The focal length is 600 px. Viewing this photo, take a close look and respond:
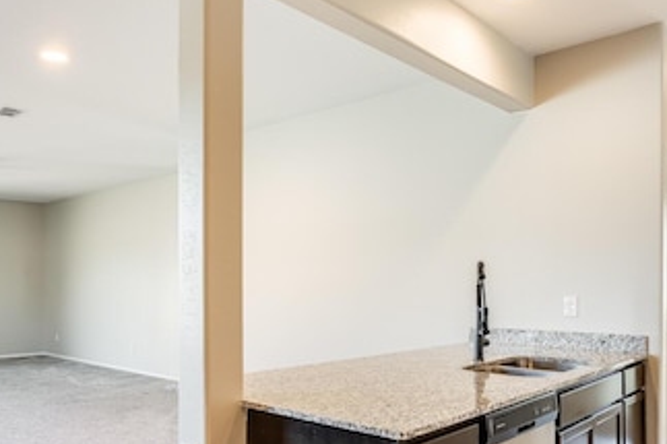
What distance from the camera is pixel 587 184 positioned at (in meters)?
3.69

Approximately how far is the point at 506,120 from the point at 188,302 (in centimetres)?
274

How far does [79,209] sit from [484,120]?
24.5 ft

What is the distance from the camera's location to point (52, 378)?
7610mm

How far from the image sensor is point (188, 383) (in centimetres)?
195

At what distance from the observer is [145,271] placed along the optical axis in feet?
26.9

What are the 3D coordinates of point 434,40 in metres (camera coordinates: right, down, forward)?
(0.47, -0.86, 3.09)

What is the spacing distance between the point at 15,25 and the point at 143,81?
107cm

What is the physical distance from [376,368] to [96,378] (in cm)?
609

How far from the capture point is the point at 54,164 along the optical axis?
23.1 ft

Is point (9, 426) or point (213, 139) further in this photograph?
point (9, 426)

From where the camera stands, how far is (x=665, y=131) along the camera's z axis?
11.6 ft

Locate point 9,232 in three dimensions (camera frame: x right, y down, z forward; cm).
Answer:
(-556, 19, 989)

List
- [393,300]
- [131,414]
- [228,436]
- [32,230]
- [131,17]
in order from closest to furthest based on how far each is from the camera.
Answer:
[228,436]
[131,17]
[393,300]
[131,414]
[32,230]

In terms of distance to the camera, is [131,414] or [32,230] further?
[32,230]

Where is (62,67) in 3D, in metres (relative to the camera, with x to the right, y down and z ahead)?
(-1.80, -1.01, 3.96)

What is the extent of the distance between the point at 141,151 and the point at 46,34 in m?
3.11

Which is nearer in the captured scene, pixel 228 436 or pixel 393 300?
pixel 228 436

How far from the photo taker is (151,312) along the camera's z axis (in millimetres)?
8043

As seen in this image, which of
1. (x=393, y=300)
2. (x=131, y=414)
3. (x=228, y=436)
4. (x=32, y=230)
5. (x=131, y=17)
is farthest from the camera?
(x=32, y=230)

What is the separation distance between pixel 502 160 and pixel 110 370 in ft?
21.9

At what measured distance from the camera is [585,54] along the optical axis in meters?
3.81

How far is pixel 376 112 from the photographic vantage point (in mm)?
4664
